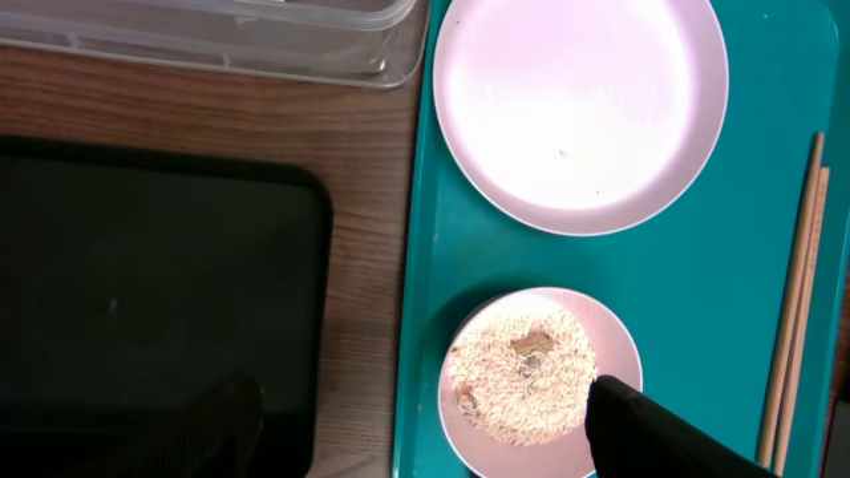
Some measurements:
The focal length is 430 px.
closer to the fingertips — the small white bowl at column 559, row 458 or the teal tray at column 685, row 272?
small white bowl
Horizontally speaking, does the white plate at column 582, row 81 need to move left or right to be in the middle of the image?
left
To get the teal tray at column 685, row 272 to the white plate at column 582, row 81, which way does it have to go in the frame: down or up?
up
